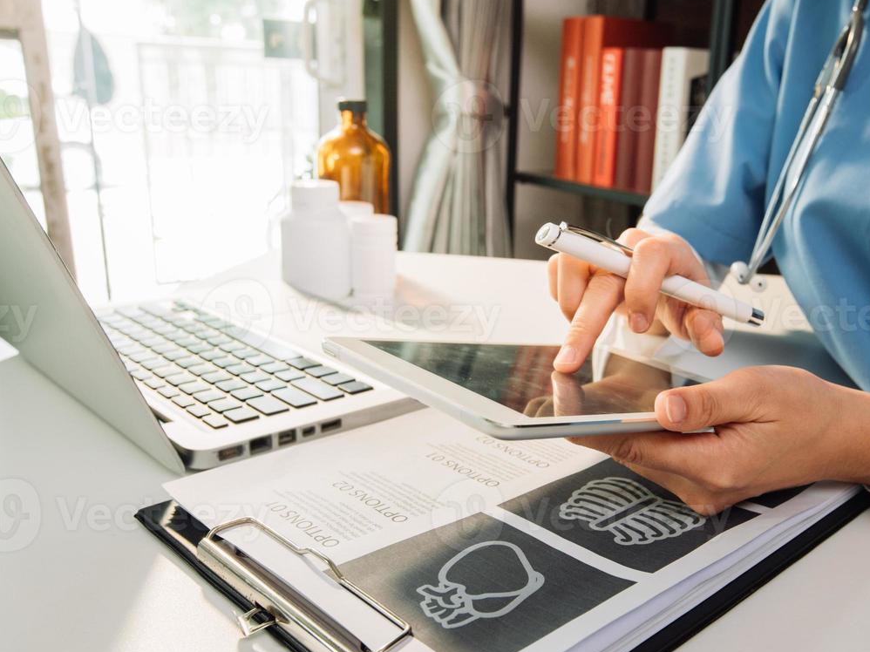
**Estimate the distance that separates the clipboard clip seen at 298,606 and the white pen seen at 621,266. A rough figure will do.**
~29 cm

**Whats the length of the white pen seen at 621,266
A rough figure will do.**
~14 cm

**Report the depth value at the white pen seen at 621,266. A rough figure will do.**
~60 cm

